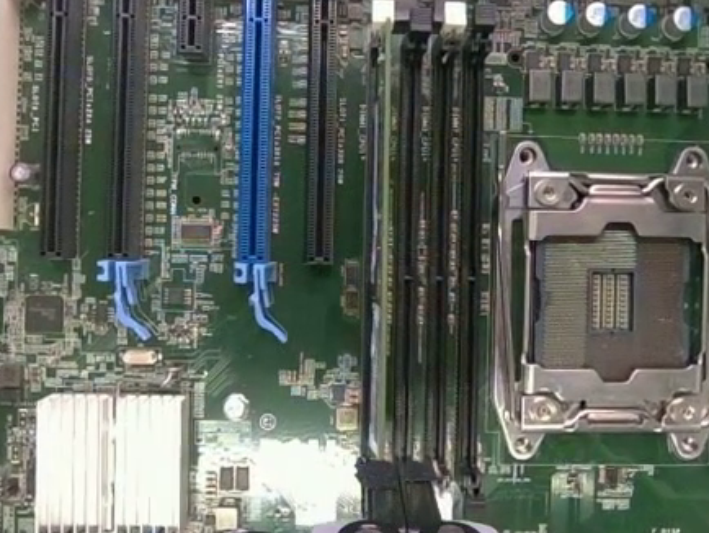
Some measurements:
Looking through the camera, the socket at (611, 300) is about 8.2 inches away.
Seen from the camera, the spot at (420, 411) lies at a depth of 8.2 inches.
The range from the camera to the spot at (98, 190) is 8.1 inches.
